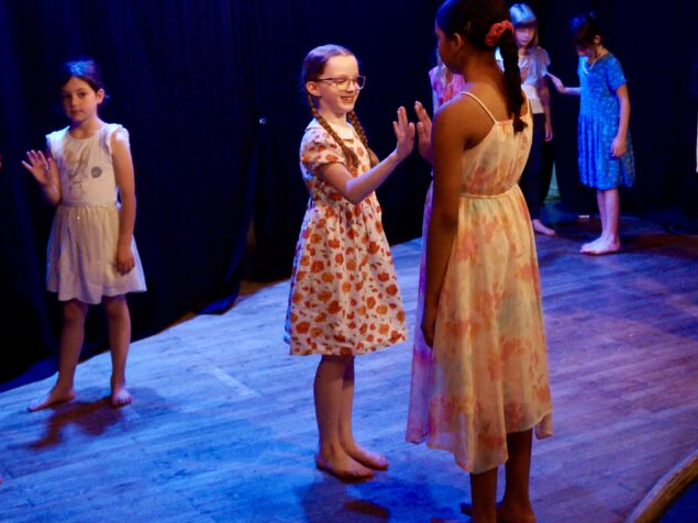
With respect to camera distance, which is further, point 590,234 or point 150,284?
point 590,234

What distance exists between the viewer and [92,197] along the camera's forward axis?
4.01 m

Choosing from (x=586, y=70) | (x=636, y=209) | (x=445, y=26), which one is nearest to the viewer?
(x=445, y=26)

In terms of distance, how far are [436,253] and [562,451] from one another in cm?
115

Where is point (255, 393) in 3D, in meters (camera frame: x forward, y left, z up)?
(4.22, 0.37, -0.53)

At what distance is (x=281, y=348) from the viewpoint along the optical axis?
4.80 metres

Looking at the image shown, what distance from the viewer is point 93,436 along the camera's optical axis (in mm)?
3865

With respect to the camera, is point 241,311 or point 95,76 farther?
point 241,311

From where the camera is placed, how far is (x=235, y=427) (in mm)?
3877

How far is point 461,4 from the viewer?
258cm

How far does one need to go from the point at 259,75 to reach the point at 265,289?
1.19m

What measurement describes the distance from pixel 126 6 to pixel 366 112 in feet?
6.61

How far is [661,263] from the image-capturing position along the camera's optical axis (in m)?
5.95

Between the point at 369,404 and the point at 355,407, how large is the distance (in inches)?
2.3

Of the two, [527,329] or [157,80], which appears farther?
[157,80]

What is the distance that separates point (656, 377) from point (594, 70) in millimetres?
2538

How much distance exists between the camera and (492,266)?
8.91ft

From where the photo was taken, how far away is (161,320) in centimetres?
522

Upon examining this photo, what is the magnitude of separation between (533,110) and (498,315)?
3872 millimetres

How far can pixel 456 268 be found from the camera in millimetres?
2711

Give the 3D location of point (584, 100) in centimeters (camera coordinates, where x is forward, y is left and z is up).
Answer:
(632, -141, 96)

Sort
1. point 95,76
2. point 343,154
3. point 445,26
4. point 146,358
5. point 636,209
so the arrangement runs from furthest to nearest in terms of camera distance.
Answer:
point 636,209, point 146,358, point 95,76, point 343,154, point 445,26

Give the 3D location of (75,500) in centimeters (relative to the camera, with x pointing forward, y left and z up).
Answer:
(335, 87, -76)
